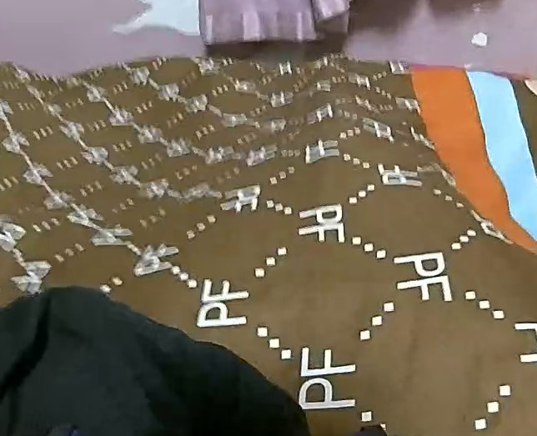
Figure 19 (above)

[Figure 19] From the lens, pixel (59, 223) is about 41.7 centimeters away.
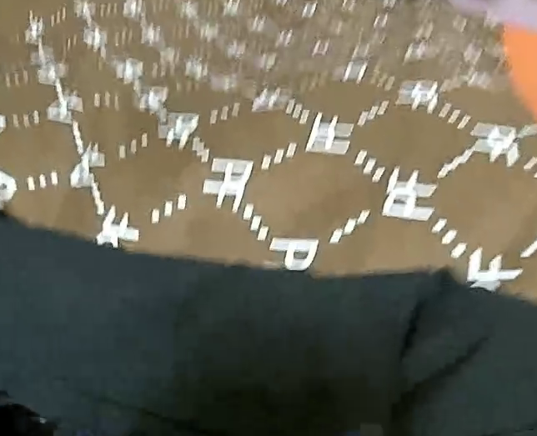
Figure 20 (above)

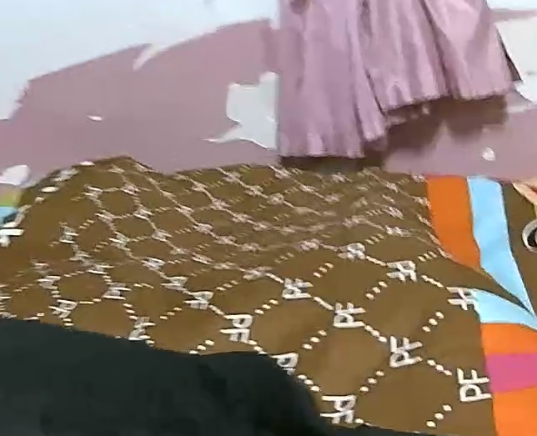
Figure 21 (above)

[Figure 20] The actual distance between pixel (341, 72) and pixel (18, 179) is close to 25.5 centimeters.
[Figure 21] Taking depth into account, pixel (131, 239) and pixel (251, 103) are 48.2 centimeters apart.
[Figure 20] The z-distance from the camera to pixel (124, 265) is 20.7 centimeters.
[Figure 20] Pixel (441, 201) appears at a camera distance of 27.0 centimeters.
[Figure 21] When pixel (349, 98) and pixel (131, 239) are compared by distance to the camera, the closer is pixel (131, 239).
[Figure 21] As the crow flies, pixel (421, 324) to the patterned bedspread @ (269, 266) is 20.2 centimeters.
